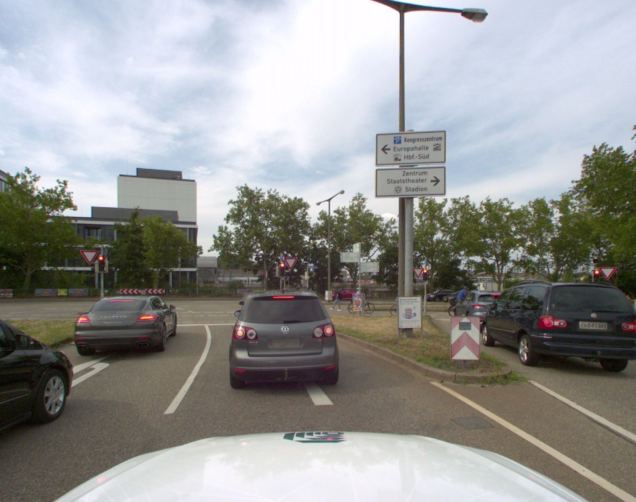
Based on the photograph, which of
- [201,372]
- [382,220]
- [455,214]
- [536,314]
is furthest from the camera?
[455,214]

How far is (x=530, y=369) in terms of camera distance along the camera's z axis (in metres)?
6.92

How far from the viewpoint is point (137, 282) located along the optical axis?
4069cm

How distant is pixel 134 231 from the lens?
1671 inches

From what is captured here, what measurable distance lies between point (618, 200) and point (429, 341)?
123 ft

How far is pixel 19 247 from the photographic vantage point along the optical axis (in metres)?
36.1

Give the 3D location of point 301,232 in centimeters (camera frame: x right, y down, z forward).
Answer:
(-226, -231, 4836)

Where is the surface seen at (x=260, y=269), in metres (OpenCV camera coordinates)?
(-7.10, 2.32, 44.75)

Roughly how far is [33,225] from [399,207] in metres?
38.0

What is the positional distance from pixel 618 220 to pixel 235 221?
127ft

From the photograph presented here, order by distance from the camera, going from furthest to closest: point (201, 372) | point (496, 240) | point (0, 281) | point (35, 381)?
point (496, 240) → point (0, 281) → point (201, 372) → point (35, 381)

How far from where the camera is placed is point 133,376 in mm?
6409

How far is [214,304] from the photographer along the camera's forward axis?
108 feet

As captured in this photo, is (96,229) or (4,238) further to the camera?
(96,229)

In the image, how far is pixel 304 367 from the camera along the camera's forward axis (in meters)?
5.28

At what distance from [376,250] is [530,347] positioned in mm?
41469

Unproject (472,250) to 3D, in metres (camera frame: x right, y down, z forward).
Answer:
(19.99, 0.12, 48.95)

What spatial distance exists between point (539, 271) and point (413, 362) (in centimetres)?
6318

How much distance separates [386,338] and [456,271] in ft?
154

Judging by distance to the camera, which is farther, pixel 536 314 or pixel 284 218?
pixel 284 218

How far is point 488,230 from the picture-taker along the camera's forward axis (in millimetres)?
55813

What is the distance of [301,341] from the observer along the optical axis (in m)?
5.44

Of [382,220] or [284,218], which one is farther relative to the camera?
[382,220]
